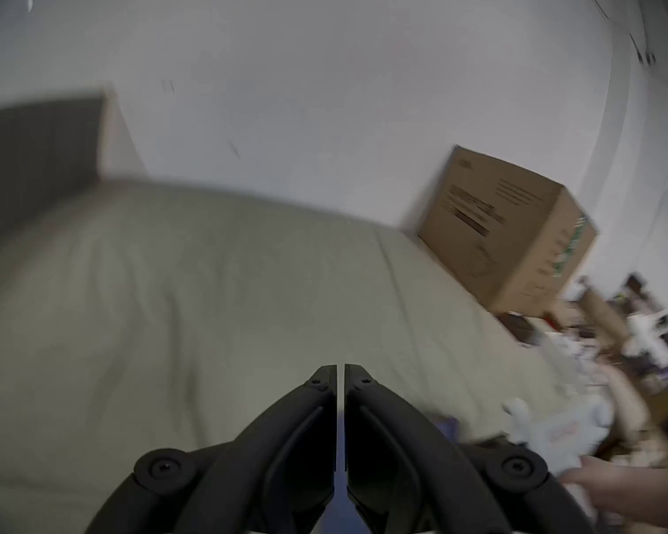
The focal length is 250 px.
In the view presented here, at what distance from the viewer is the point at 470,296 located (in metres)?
0.784

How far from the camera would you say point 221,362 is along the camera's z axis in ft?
1.004

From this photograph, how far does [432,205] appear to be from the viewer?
1135 mm

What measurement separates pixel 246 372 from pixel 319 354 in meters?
0.120

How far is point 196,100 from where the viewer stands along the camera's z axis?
2.293 feet

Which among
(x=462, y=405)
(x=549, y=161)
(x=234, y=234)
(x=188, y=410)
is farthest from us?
(x=549, y=161)

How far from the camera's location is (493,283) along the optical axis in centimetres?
74.9

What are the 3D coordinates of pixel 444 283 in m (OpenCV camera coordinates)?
(0.368, 0.057, 0.785)

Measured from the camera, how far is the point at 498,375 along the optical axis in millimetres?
465

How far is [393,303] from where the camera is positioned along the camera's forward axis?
577 mm

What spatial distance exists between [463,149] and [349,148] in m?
0.527

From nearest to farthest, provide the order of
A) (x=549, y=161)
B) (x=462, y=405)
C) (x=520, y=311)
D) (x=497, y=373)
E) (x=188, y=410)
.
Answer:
1. (x=188, y=410)
2. (x=462, y=405)
3. (x=497, y=373)
4. (x=520, y=311)
5. (x=549, y=161)

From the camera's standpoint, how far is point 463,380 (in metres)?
0.426

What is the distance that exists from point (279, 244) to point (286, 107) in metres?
0.556

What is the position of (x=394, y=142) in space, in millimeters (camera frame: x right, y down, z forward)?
(251, -526, 956)

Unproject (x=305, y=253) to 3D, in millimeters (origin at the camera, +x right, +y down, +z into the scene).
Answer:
(-74, -34, 646)

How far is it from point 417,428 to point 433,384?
404mm

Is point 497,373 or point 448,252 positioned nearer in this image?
point 497,373

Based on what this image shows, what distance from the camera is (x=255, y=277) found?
1.612ft

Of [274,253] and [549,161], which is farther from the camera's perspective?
[549,161]

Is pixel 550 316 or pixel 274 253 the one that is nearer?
pixel 274 253

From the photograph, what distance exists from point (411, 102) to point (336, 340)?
0.977m

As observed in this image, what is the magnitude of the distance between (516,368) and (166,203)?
109.3 centimetres
